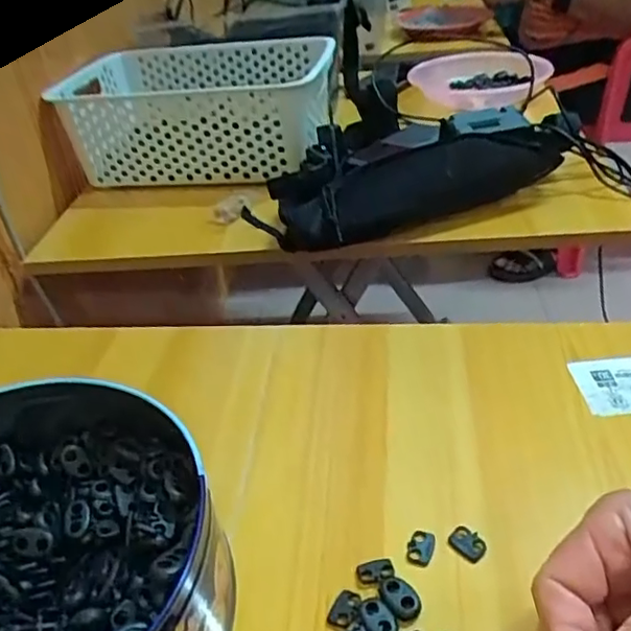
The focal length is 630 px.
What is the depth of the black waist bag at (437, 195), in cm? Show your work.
Edges: (278, 215), (564, 158)
Physical span: about 27.8 cm
Apparent span = sqrt((564 - 278)^2 + (215 - 158)^2) = 292 px
Distance = focal length * physical span / apparent span = 630 * 27.8 / 292 = 60.0 cm
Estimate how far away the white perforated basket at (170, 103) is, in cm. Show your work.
Edges: (42, 98), (330, 77)
Physical span: about 37.0 cm
Apparent span = sqrt((330 - 42)^2 + (98 - 77)^2) = 289 px
Distance = focal length * physical span / apparent span = 630 * 37.0 / 289 = 80.7 cm
